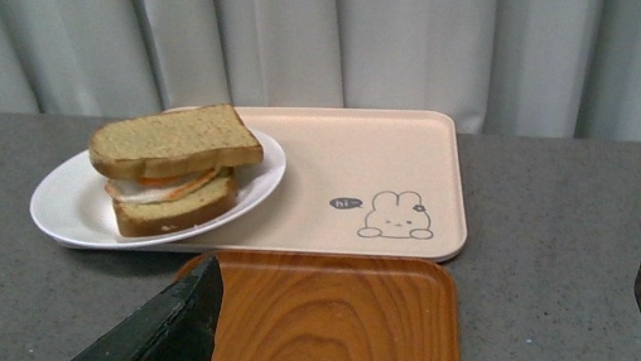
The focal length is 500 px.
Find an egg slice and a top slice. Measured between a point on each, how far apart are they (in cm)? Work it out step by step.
Egg slice: pixel (143, 189), depth ≈ 43.6 cm
Top slice: pixel (173, 143), depth ≈ 44.4 cm
Difference across the image ≈ 4.7 cm
Depth difference = 44.4 - 43.6 = 0.8 cm
Straight-line distance = sqrt(difference across the image^2 + depth difference^2) = sqrt(4.7^2 + 0.8^2) = 4.8 cm
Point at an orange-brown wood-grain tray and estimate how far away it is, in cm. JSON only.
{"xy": [336, 356], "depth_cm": 34.7}
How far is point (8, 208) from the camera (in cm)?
50.2
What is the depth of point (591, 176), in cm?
54.7
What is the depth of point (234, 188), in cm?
47.2
